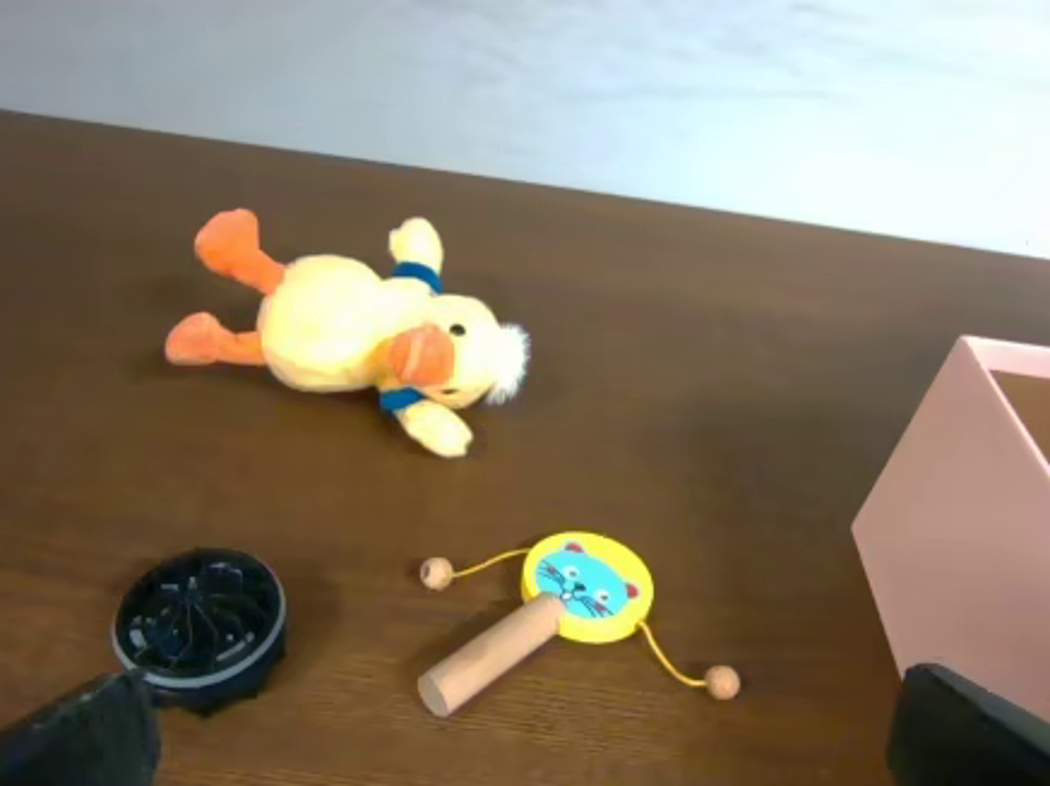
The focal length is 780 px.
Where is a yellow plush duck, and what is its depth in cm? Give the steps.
Pixel: (359, 332)
Edges: (197, 256), (524, 369)
Apparent size = sqrt((524 - 197)^2 + (369 - 256)^2) = 346 px
Real size: about 15.4 cm
Distance from the camera = focal length * real size / apparent size = 780 * 15.4 / 346 = 34.7 cm
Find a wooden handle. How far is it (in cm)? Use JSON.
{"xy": [474, 664], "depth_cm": 25.1}
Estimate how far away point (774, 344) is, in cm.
45.8
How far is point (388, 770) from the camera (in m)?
0.236
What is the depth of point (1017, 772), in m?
0.072
